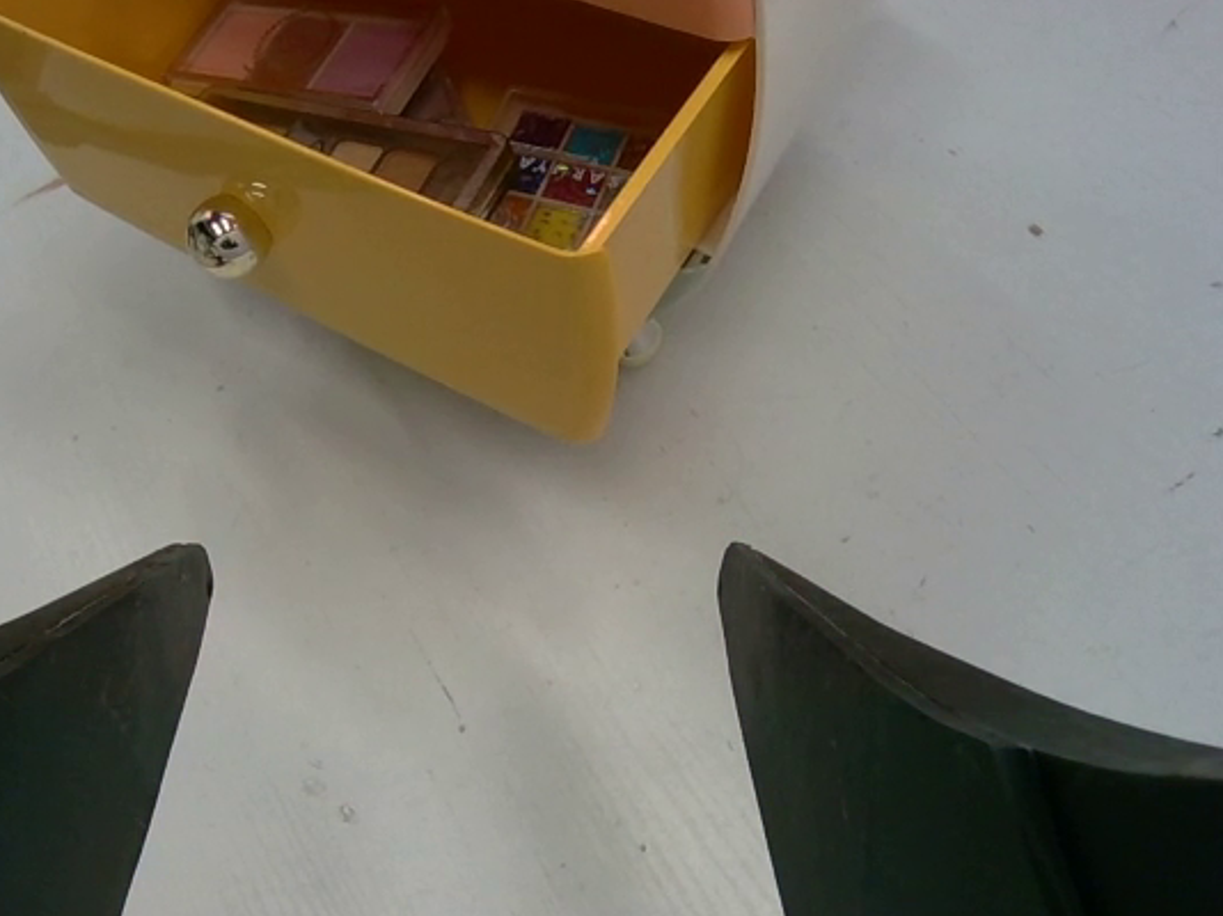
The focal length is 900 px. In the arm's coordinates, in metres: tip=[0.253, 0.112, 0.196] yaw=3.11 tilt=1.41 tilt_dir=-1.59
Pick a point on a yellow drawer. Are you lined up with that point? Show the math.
Yellow drawer: pixel (79, 17)
Where the gripper would land if it went straight down: (514, 782)
Offset right in the picture: about -0.136 m
Offset up in the picture: about 0.214 m
Picture right, in the arm's axes = (cos(yaw), sin(yaw)) = (cos(3.11), sin(3.11)) = (-1.000, 0.032)
Picture up, in the arm's axes = (-sin(yaw), cos(yaw)) = (-0.032, -1.000)
Move = offset right * picture right + offset up * picture up = -0.136 * (-1.000, 0.032) + 0.214 * (-0.032, -1.000) = (0.129, -0.218) m
New position = tip + move = (0.253, 0.112) + (0.129, -0.218) = (0.382, -0.106) m
Length of the move = sqrt(0.129^2 + (-0.218)^2) = 0.253 m
Lined up (within 0.02 m)? 0.253 >= 0.02, so no
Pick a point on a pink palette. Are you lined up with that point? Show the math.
Pink palette: pixel (262, 51)
Where the gripper would land if it went straight down: (514, 782)
Offset right in the picture: about -0.081 m
Offset up in the picture: about 0.223 m
Picture right, in the arm's axes = (cos(yaw), sin(yaw)) = (cos(3.11), sin(3.11)) = (-1.000, 0.032)
Picture up, in the arm's axes = (-sin(yaw), cos(yaw)) = (-0.032, -1.000)
Move = offset right * picture right + offset up * picture up = -0.081 * (-1.000, 0.032) + 0.223 * (-0.032, -1.000) = (0.074, -0.226) m
New position = tip + move = (0.253, 0.112) + (0.074, -0.226) = (0.327, -0.114) m
Length of the move = sqrt(0.074^2 + (-0.226)^2) = 0.238 m
Lined up (within 0.02 m)? 0.238 >= 0.02, so no
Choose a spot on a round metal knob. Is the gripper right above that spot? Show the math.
Round metal knob: pixel (221, 246)
Where the gripper would land if it went straight down: (514, 782)
Offset right in the picture: about -0.074 m
Offset up in the picture: about 0.116 m
Picture right, in the arm's axes = (cos(yaw), sin(yaw)) = (cos(3.11), sin(3.11)) = (-1.000, 0.032)
Picture up, in the arm's axes = (-sin(yaw), cos(yaw)) = (-0.032, -1.000)
Move = offset right * picture right + offset up * picture up = -0.074 * (-1.000, 0.032) + 0.116 * (-0.032, -1.000) = (0.070, -0.118) m
New position = tip + move = (0.253, 0.112) + (0.070, -0.118) = (0.323, -0.006) m
Length of the move = sqrt(0.070^2 + (-0.118)^2) = 0.137 m
Lined up (within 0.02 m)? 0.137 >= 0.02, so no
